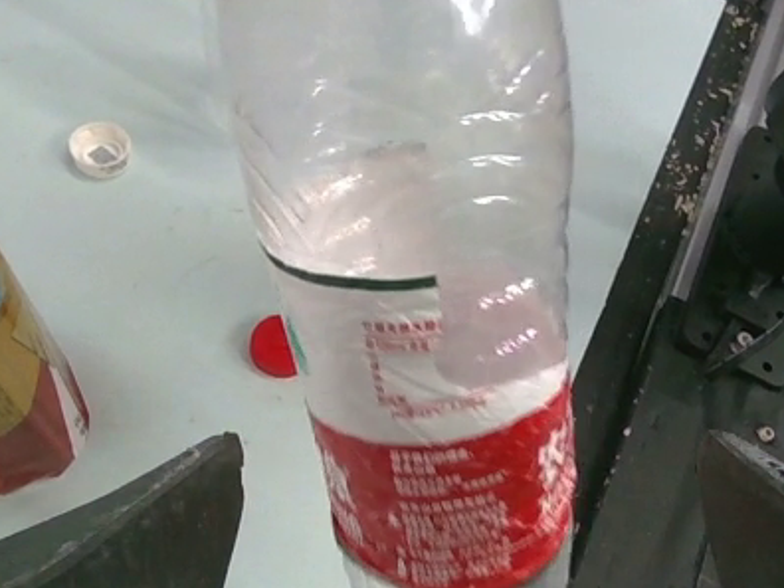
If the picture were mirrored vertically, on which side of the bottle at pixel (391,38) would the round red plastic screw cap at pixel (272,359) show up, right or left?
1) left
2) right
1
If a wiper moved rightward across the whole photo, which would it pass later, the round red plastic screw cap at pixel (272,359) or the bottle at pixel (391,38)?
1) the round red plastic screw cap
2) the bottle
2
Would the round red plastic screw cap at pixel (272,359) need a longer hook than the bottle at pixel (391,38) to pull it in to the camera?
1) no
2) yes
2
